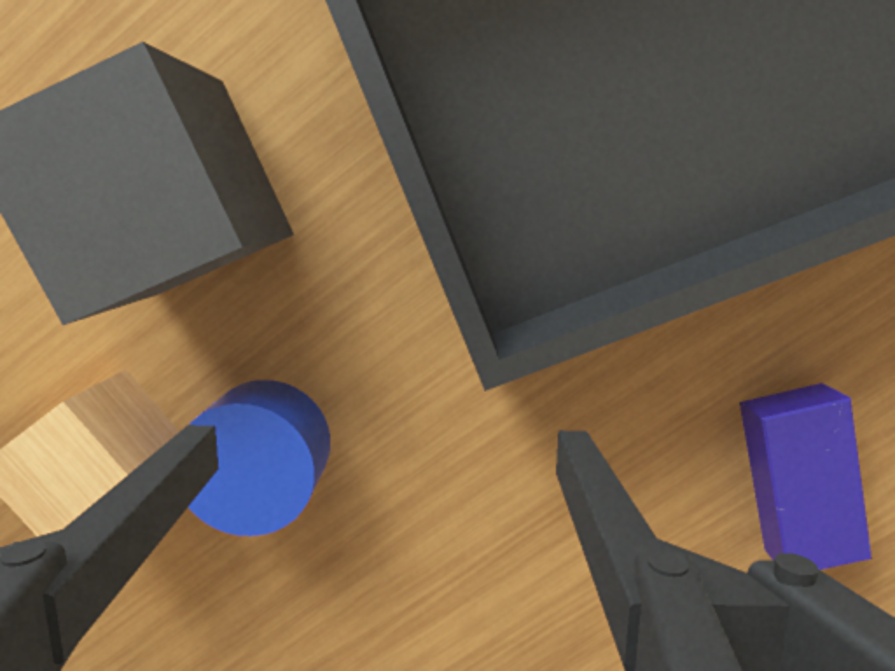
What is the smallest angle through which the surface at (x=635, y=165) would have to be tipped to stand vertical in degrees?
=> 90
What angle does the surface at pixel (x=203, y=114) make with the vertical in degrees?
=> 0
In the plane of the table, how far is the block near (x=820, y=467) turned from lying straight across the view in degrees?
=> 76
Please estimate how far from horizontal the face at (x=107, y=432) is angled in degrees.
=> 90
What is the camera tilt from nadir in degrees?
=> 12
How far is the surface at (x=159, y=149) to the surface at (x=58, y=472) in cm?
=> 10
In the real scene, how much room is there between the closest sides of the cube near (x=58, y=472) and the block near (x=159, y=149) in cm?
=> 3
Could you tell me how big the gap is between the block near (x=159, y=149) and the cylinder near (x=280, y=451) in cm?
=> 4
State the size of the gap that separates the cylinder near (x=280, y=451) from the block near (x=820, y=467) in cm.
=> 14
